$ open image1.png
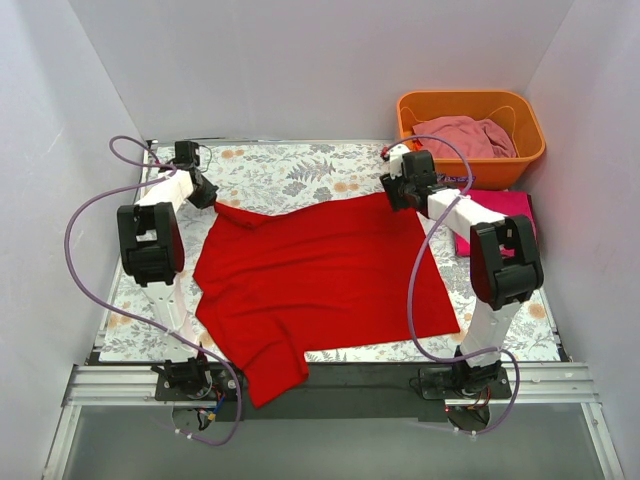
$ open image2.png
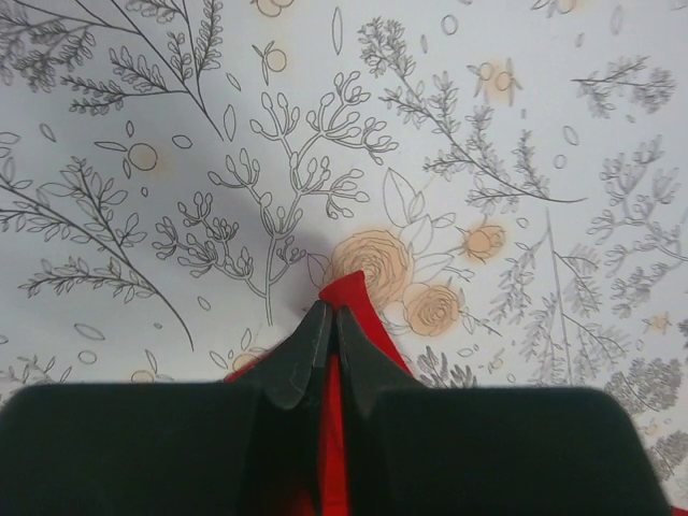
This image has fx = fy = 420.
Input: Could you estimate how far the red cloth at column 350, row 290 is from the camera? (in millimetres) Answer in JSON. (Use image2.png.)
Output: {"result_mm": 175}
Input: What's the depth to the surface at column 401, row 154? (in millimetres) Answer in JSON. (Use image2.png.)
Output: {"result_mm": 163}
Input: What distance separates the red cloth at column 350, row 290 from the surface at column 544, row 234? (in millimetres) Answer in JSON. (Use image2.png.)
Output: {"result_mm": 98}
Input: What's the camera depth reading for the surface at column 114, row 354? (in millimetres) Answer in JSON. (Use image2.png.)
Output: {"result_mm": 163}
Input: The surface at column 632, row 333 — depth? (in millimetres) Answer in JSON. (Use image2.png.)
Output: {"result_mm": 245}
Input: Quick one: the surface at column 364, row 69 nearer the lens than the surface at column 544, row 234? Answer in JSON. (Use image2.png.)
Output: {"result": true}
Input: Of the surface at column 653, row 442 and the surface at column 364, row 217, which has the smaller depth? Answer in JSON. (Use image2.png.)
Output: {"result": "surface at column 364, row 217"}
